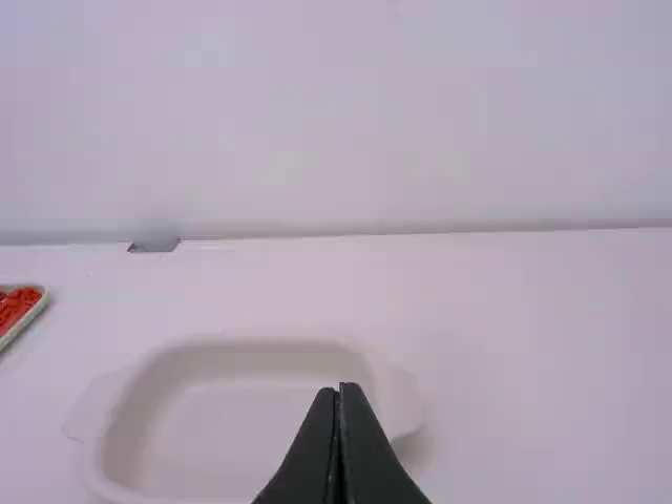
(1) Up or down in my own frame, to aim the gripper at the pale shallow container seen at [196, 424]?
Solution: Down.
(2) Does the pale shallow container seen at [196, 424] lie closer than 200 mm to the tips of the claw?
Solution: No.
